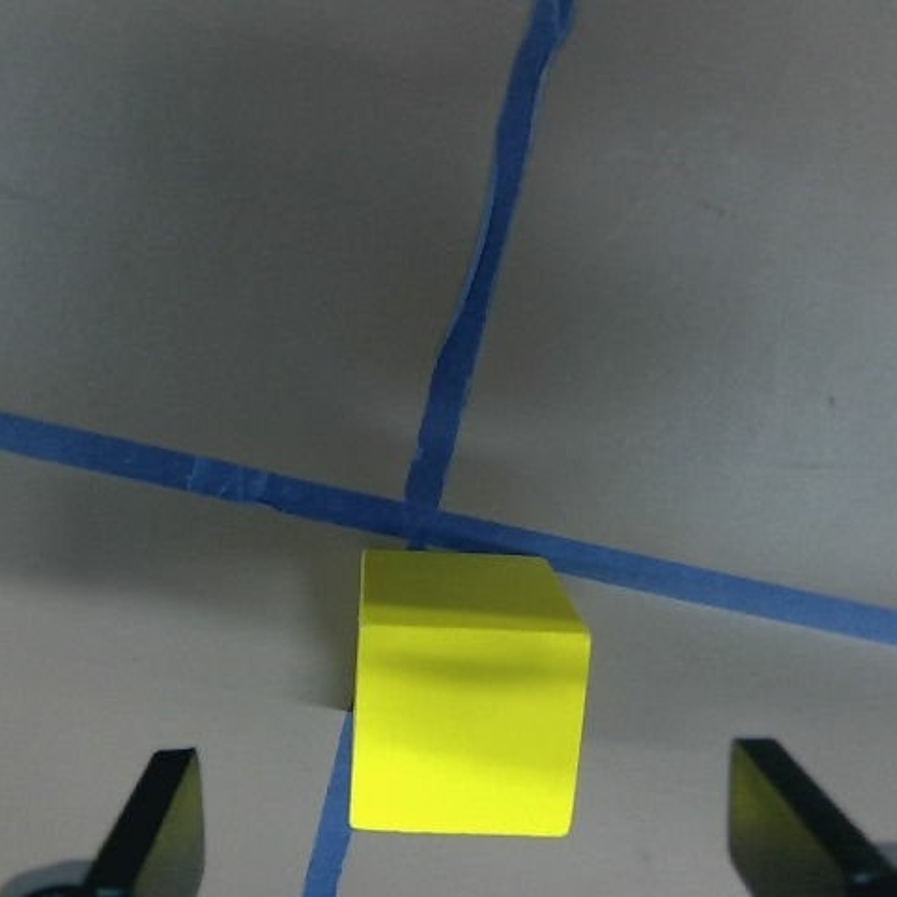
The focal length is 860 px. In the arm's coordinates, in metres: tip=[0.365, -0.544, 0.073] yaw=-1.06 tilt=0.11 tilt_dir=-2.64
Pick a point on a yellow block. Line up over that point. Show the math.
Yellow block: pixel (471, 640)
Spot straight below the gripper: (450, 700)
Gap right in the picture: about 0.004 m
Gap up in the picture: about 0.014 m
Picture right, in the arm's axes = (cos(yaw), sin(yaw)) = (cos(-1.06), sin(-1.06)) = (0.489, -0.872)
Picture up, in the arm's axes = (-sin(yaw), cos(yaw)) = (0.872, 0.489)
Move = gap right * picture right + gap up * picture up = 0.004 * (0.489, -0.872) + 0.014 * (0.872, 0.489) = (0.014, 0.003) m
Target = tip + move = (0.365, -0.544) + (0.014, 0.003) = (0.379, -0.541) m
Distance to move = sqrt(0.014^2 + 0.003^2) = 0.014 m
Already lined up (within 0.02 m)? 0.014 < 0.02, so yes
